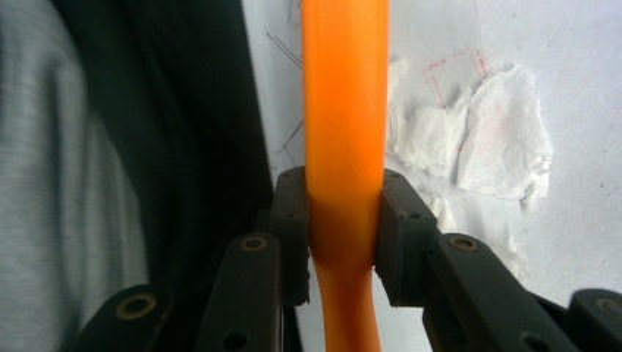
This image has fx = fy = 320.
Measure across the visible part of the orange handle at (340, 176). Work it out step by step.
Physical size ≈ 2.1 cm
Endpoints: (307, 176), (382, 176)
Size in pixels = 382 − 307 = 75 px
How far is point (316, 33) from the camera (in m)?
0.08
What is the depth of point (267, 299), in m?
0.06
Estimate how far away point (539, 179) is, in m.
0.15
